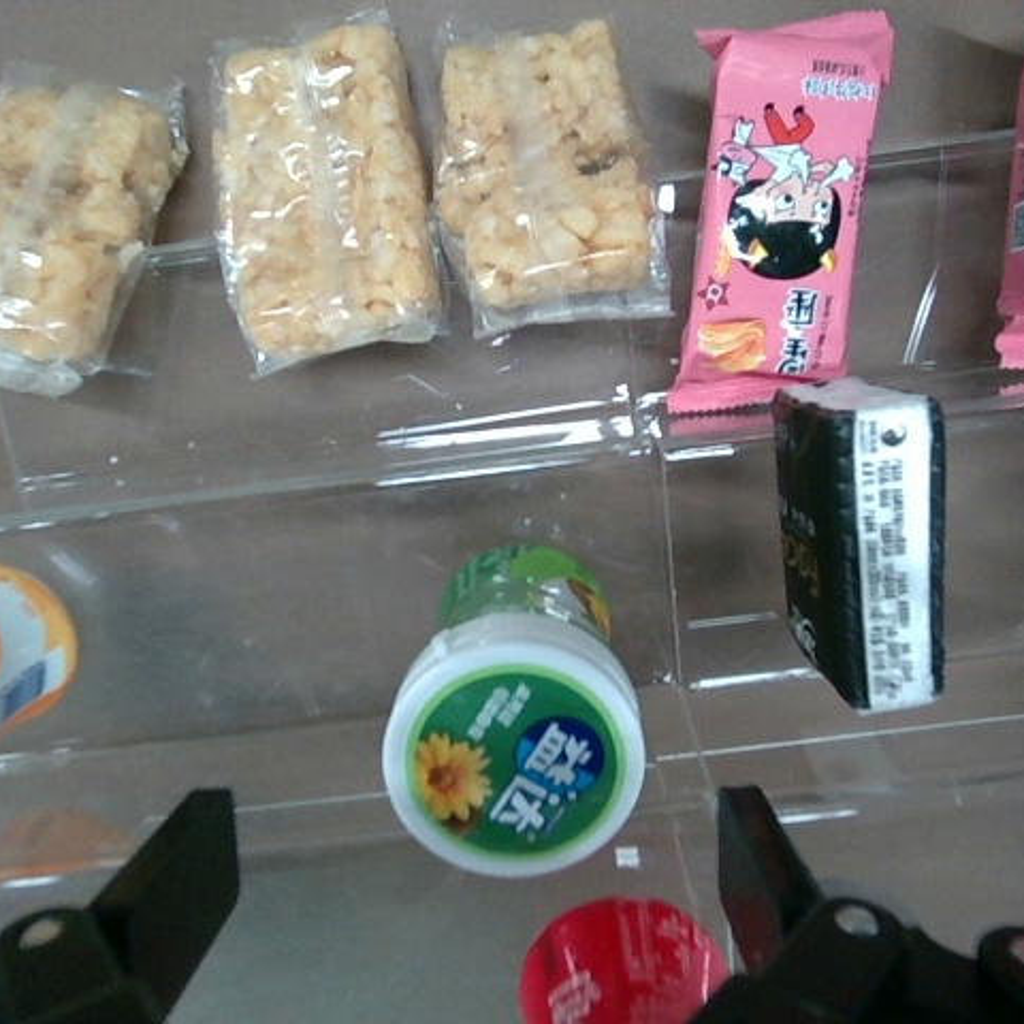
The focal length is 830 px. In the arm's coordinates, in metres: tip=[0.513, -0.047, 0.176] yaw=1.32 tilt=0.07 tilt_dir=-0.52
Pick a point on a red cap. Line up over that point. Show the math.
Red cap: pixel (624, 965)
Going straight down, the gripper lands at: (490, 759)
Gap right in the picture ≈ 0.027 m
Gap up in the picture ≈ -0.050 m
Picture right, in the arm's axes = (cos(yaw), sin(yaw)) = (cos(1.32), sin(1.32)) = (0.248, 0.969)
Picture up, in the arm's axes = (-sin(yaw), cos(yaw)) = (-0.969, 0.248)
Move = gap right * picture right + gap up * picture up = 0.027 * (0.248, 0.969) + (-0.050) * (-0.969, 0.248) = (0.055, 0.014) m
New position = tip + move = (0.513, -0.047) + (0.055, 0.014) = (0.568, -0.033) m
Length of the move = sqrt(0.055^2 + 0.014^2) = 0.057 m
Lined up before moving (within 0.02 m)? 0.057 >= 0.02, so no
